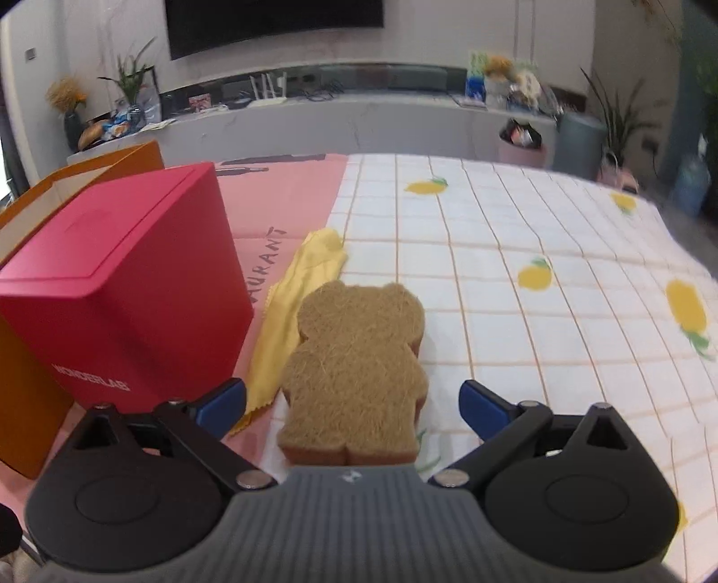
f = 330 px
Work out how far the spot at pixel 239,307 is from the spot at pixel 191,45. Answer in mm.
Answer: 1931 mm
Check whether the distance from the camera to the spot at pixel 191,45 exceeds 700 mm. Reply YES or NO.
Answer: YES
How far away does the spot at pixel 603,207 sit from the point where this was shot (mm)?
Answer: 348 mm
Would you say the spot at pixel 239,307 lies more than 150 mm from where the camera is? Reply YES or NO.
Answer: YES
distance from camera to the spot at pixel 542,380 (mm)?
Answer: 178 mm
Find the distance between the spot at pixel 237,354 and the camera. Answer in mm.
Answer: 205 mm
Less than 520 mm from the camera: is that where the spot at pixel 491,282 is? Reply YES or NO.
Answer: YES
